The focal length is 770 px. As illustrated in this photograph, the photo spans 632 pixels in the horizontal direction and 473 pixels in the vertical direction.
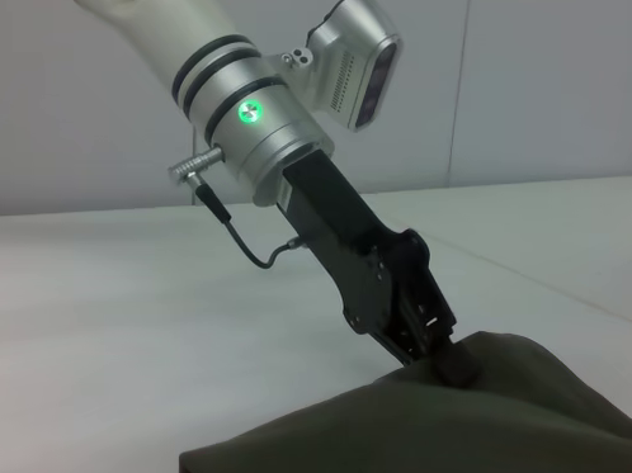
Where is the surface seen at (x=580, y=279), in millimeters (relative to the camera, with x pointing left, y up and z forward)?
(-249, -41, 726)

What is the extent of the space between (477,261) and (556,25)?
53.3cm

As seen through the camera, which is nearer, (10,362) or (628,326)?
(10,362)

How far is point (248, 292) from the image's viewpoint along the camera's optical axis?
63.7 cm

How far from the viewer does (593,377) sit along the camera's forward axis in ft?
1.69

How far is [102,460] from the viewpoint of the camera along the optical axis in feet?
1.27

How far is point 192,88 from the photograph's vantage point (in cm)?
46.7

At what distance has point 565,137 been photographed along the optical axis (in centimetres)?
120.5

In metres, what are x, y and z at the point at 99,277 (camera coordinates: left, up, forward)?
(0.182, -0.034, 0.653)

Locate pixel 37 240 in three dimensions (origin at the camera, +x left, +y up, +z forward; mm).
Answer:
(266, -3, 743)

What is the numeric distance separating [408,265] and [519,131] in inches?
32.23

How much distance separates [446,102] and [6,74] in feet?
1.88

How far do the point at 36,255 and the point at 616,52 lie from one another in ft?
3.04

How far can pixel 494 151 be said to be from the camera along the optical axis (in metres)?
1.15

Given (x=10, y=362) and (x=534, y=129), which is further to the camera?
(x=534, y=129)

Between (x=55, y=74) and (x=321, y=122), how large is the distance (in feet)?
1.09

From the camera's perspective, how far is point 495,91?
1.11 metres

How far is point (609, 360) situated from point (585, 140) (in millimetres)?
758

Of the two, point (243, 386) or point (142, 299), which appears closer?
point (243, 386)

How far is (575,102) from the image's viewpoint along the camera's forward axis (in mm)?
1191

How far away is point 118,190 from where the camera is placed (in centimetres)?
89.8

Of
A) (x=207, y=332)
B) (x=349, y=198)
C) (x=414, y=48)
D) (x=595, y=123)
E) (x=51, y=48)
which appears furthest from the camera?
(x=595, y=123)

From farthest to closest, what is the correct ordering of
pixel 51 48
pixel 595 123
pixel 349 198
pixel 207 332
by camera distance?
pixel 595 123
pixel 51 48
pixel 207 332
pixel 349 198
